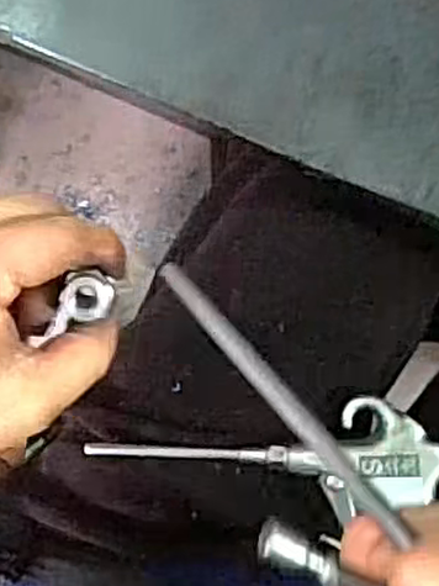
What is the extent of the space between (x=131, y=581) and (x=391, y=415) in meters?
0.145

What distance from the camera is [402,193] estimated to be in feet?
1.062

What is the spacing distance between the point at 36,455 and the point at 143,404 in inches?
2.90

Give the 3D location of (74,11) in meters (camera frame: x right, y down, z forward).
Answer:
(-0.057, -0.109, 0.324)

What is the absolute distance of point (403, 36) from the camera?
0.327 metres

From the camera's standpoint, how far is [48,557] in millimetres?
401

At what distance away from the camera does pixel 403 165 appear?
32.4 centimetres

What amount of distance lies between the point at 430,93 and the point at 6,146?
0.658 metres

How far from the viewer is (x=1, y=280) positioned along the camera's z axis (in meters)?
0.245

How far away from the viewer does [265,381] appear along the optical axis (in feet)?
0.837

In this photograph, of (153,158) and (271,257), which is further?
(153,158)

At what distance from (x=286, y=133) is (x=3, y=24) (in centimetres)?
11.8

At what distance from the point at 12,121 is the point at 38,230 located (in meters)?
0.682

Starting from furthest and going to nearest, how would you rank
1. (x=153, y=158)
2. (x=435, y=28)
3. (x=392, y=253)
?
(x=153, y=158)
(x=392, y=253)
(x=435, y=28)

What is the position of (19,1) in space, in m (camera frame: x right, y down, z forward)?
(-0.078, -0.113, 0.323)

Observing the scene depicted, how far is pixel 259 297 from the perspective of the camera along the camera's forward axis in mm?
424

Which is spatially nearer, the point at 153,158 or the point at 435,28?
the point at 435,28

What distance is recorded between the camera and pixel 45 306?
290 mm

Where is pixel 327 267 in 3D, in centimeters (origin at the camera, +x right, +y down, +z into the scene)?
(5.3, -1.3, 42.6)

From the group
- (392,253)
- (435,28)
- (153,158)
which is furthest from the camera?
(153,158)

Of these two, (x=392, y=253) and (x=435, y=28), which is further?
(x=392, y=253)

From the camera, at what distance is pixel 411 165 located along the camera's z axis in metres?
0.324

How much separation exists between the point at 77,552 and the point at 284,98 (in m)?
0.234
